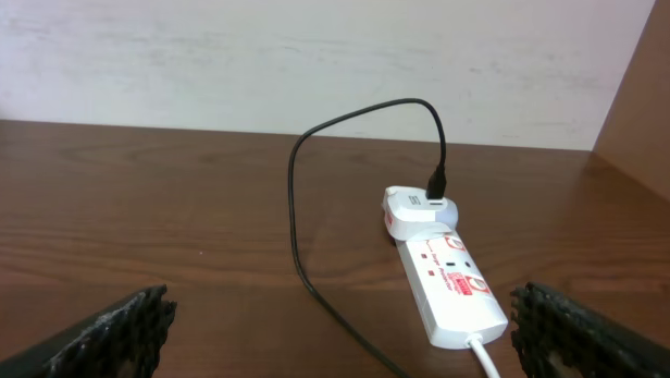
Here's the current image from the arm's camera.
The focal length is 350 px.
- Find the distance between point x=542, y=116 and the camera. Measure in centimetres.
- 62.8 centimetres
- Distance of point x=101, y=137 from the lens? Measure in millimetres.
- 564 millimetres
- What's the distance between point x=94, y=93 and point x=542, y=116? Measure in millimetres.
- 757 millimetres
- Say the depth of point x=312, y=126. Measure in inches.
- 24.1 inches
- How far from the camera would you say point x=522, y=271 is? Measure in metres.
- 0.360 metres
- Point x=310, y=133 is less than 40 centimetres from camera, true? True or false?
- false
